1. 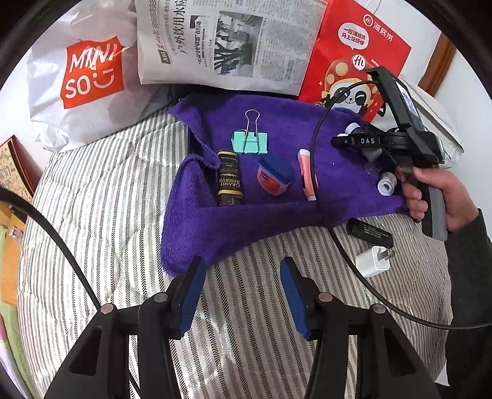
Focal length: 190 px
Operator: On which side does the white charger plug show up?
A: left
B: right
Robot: B
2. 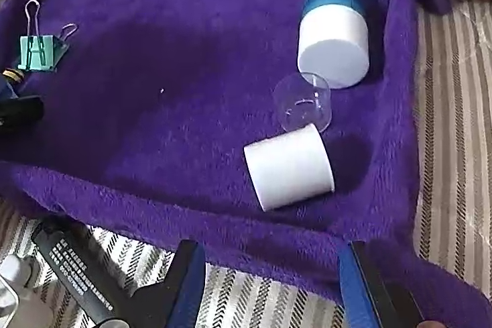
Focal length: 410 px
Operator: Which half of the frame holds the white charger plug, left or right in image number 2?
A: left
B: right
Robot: A
